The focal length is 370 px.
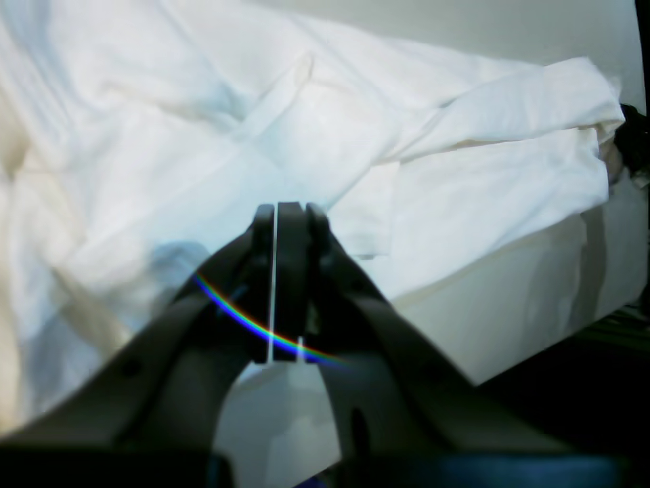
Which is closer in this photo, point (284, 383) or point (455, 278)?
point (284, 383)

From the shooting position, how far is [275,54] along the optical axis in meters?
0.20

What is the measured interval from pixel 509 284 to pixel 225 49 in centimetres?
29.6

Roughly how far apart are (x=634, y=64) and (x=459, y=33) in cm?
34.9

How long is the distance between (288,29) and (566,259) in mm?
359

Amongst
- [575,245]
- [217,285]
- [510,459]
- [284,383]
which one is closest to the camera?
[510,459]

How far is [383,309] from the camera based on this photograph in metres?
0.08

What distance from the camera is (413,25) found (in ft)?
0.83

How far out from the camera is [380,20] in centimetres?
24.0

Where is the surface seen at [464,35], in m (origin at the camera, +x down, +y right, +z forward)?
(-0.156, 0.103, 0.286)

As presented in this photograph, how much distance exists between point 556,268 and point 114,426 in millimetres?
429

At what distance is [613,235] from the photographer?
18.47 inches

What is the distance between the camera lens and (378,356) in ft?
0.23

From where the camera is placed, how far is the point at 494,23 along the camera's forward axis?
0.31 meters

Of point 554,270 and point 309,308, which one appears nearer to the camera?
point 309,308

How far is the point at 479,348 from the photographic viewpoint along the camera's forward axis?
318 millimetres

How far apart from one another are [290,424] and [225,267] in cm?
15.7

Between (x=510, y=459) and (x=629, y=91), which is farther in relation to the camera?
(x=629, y=91)

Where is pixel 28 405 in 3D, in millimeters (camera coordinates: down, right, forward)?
(64, -117, 132)

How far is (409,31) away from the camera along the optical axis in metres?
0.25

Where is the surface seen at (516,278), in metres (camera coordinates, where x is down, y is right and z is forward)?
(0.031, 0.171, 0.347)

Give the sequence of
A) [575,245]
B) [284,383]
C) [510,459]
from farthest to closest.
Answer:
[575,245], [284,383], [510,459]

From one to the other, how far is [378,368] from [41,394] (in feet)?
0.47
